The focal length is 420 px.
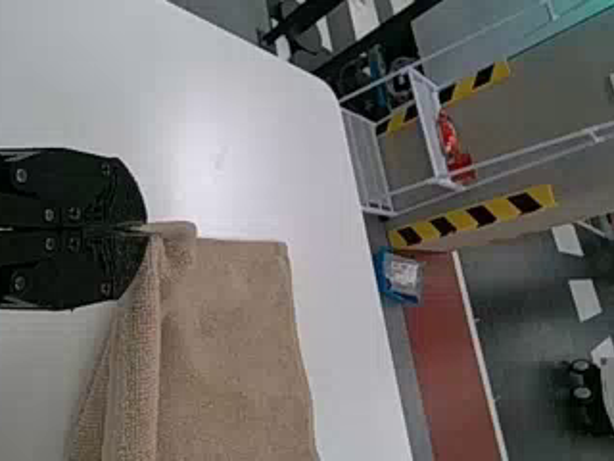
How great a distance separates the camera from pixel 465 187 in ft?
6.43

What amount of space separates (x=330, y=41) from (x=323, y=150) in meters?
2.12

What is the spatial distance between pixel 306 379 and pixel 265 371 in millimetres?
50

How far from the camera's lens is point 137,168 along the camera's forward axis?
32.7cm

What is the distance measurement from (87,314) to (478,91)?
212.9 cm

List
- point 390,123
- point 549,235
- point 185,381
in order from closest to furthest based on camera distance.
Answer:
1. point 185,381
2. point 390,123
3. point 549,235

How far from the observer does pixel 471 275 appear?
10.220ft

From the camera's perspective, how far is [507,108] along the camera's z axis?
193.3cm

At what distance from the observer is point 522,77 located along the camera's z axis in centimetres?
190.0

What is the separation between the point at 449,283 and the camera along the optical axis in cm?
276.6

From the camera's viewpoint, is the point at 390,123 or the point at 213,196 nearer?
the point at 213,196

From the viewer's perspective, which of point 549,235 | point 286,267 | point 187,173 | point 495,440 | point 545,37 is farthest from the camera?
point 549,235

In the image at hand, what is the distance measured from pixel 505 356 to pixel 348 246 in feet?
10.46

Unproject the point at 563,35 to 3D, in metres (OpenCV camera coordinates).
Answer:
(1.090, -0.833, 1.812)

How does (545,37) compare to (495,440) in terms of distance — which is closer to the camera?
(545,37)

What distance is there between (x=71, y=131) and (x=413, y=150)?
6.805 feet

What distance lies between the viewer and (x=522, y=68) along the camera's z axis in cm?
190.2

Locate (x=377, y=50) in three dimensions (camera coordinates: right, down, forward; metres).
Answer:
(0.396, -1.027, 2.387)

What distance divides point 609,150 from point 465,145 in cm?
57.1

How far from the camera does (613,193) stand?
1.82 meters

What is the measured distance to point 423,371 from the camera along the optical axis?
85.96 inches

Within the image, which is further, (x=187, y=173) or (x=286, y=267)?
(x=286, y=267)

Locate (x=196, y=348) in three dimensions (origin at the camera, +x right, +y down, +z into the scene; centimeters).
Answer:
(-8.5, 9.0, 31.3)
